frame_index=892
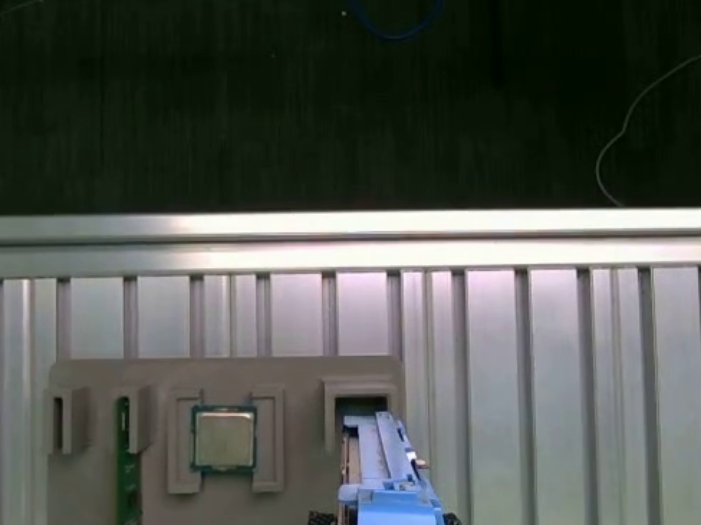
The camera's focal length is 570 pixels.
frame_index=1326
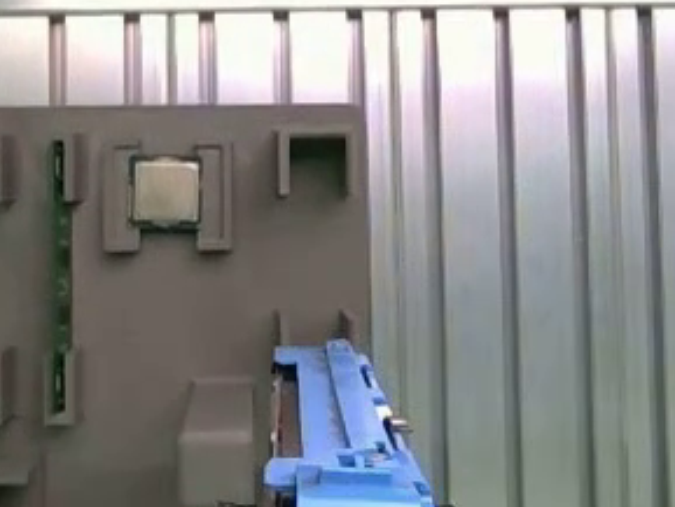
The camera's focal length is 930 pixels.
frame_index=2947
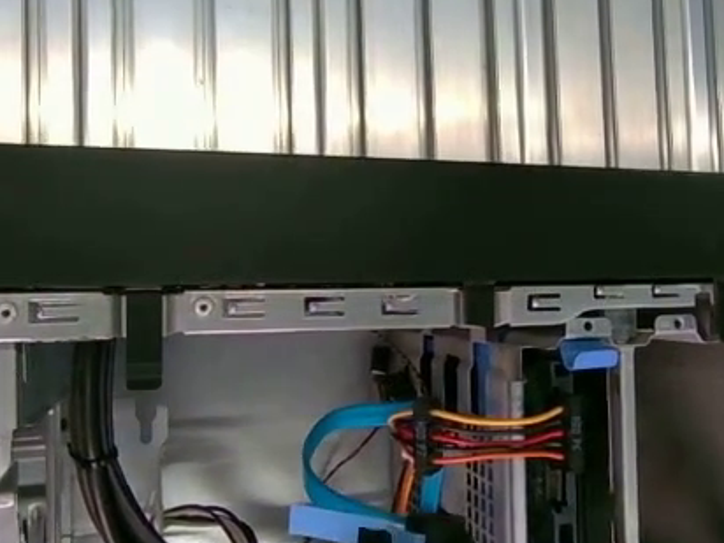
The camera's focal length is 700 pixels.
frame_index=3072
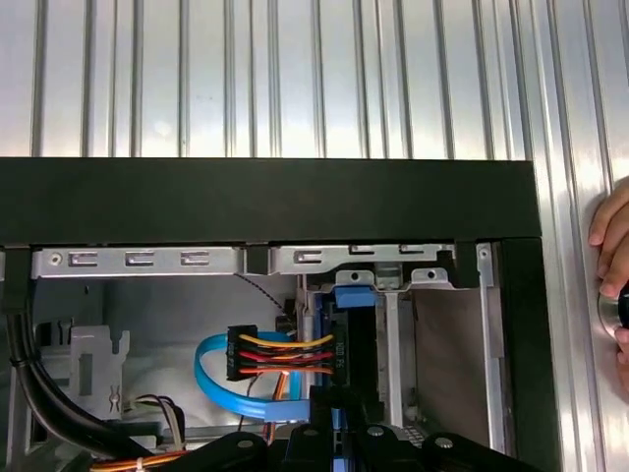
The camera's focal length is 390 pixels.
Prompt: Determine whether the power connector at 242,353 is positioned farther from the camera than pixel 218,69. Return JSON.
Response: {"value": false}

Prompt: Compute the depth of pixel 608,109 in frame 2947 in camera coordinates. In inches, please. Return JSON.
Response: {"value_in": 16.5}

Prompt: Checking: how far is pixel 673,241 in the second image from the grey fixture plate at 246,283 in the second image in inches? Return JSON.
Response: {"value_in": 9.2}

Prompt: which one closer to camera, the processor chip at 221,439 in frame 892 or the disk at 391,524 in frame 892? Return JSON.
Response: {"value": "disk"}

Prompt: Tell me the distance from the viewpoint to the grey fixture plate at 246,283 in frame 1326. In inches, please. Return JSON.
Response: {"value_in": 19.0}

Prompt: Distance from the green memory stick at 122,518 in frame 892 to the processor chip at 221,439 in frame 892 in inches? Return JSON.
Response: {"value_in": 2.6}

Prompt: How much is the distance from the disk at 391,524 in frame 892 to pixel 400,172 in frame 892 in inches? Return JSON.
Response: {"value_in": 43.1}

